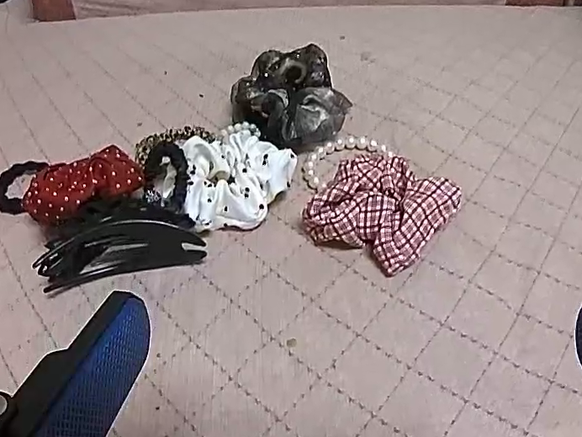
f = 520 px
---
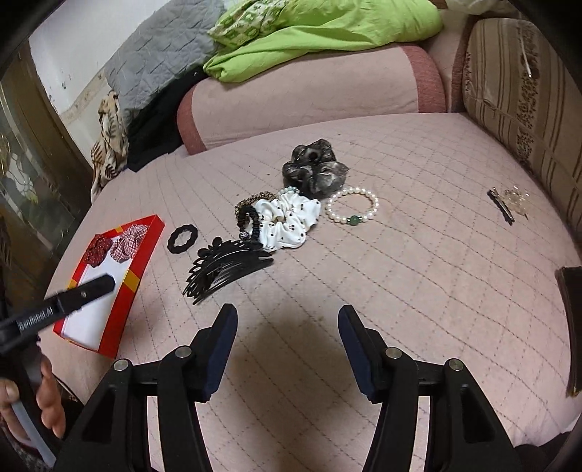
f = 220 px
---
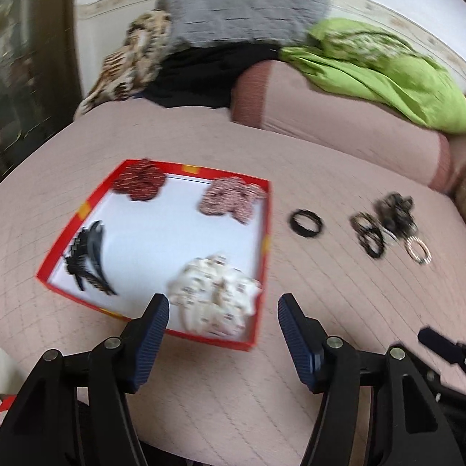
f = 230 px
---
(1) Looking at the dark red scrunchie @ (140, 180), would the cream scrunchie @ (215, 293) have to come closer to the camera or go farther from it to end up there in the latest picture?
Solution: farther
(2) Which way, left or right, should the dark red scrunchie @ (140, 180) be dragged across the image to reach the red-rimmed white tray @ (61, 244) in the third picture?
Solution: left
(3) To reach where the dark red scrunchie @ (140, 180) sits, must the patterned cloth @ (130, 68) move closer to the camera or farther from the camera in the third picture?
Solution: closer
